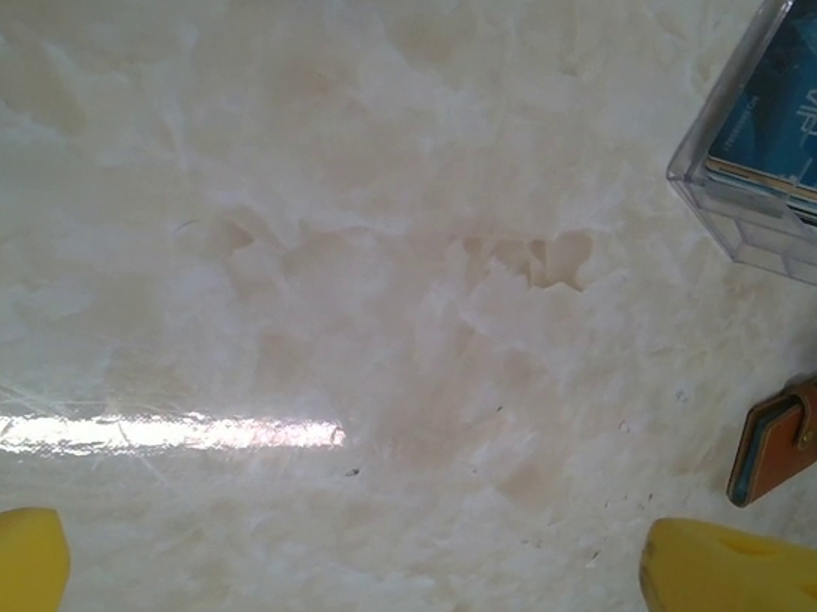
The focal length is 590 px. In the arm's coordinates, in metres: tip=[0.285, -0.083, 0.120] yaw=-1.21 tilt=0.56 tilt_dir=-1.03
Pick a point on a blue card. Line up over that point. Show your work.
Blue card: at (793, 108)
Spot straight below the gripper: (170, 333)
Offset right in the image ≈ 0.266 m
Offset up in the image ≈ 0.067 m
Image right, in the arm's axes = (cos(yaw), sin(yaw)) = (cos(-1.21), sin(-1.21)) = (0.353, -0.936)
Image up, in the arm's axes = (-sin(yaw), cos(yaw)) = (0.936, 0.353)
Move = offset right * image right + offset up * image up = 0.266 * (0.353, -0.936) + 0.067 * (0.936, 0.353) = (0.157, -0.225) m
Goal = tip + move = (0.285, -0.083) + (0.157, -0.225) = (0.442, -0.308) m
Length of the move = sqrt(0.157^2 + (-0.225)^2) = 0.274 m
Already lined up (within 0.02 m)? 0.274 >= 0.02, so no
